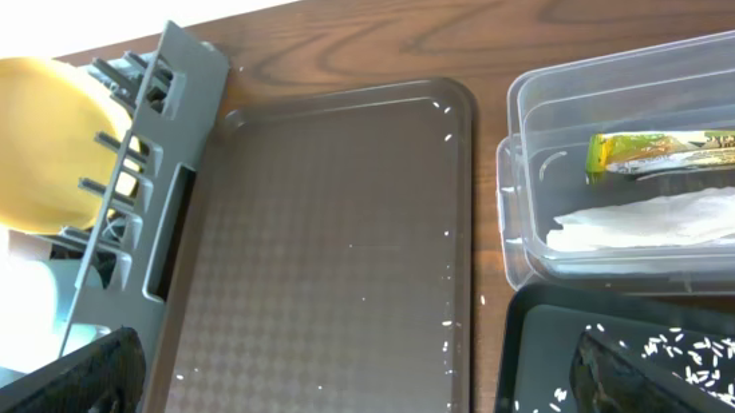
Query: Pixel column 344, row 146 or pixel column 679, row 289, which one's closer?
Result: pixel column 679, row 289
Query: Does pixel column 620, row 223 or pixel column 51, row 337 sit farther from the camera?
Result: pixel column 51, row 337
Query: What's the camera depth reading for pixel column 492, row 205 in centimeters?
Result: 37.3
